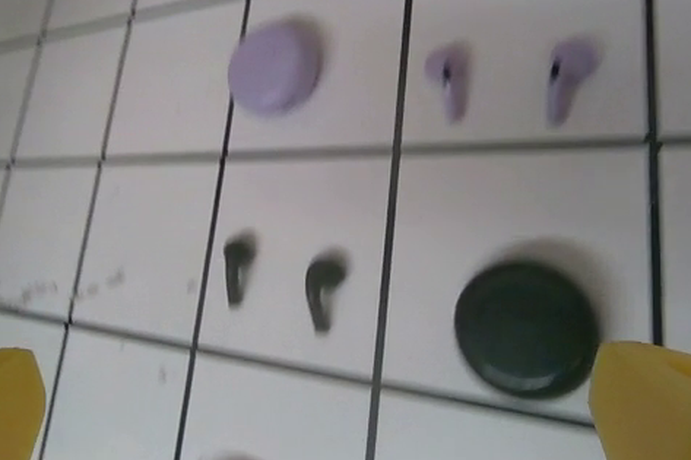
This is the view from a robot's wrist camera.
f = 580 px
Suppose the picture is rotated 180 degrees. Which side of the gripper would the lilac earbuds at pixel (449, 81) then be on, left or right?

left

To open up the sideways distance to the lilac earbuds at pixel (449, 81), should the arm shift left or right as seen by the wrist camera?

left

